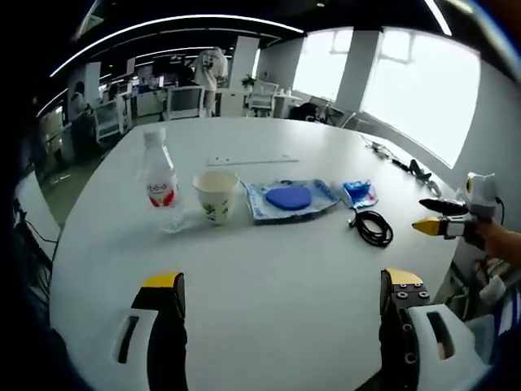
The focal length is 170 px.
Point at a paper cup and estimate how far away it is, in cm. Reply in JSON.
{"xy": [217, 195], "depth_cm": 24.9}
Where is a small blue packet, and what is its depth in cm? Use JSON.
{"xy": [357, 193], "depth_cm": 45.0}
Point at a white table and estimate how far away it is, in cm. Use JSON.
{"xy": [269, 269], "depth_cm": 25.2}
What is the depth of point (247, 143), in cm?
61.4
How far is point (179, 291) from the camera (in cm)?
8.0
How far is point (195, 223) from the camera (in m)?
0.291
